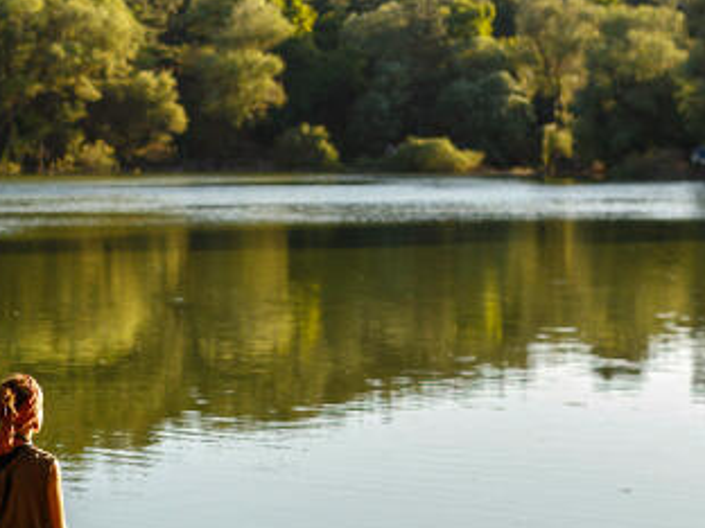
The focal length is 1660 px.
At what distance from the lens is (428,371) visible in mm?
17685

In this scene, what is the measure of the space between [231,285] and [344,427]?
43.9 ft

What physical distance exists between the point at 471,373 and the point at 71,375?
13.6 ft

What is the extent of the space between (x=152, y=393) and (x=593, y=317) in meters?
9.15

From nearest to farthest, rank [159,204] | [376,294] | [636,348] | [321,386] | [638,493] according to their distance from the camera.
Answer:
[638,493], [321,386], [636,348], [376,294], [159,204]

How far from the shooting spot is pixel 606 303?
25.1 m

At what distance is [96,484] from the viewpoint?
11577mm

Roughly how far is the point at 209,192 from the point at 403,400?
57.6 m

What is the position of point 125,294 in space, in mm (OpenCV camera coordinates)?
(-3504, 478, 25530)

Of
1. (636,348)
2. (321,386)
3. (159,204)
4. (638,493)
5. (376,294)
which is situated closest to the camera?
(638,493)

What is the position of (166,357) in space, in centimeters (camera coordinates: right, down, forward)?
(-207, 105, 1840)

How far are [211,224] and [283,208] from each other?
34.3 feet

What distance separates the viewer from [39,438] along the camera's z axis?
1313 cm

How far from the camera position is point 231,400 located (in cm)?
1548

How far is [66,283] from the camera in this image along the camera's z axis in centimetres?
2727

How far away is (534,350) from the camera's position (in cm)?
1960

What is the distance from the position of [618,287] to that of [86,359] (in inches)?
475

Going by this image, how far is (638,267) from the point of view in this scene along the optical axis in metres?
31.8

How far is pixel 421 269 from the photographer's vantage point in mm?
30915

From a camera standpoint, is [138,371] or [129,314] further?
[129,314]

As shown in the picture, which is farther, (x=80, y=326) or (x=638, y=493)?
(x=80, y=326)

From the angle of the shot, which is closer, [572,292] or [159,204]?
[572,292]

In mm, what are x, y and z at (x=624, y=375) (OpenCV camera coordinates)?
(2784, 1148, 17640)
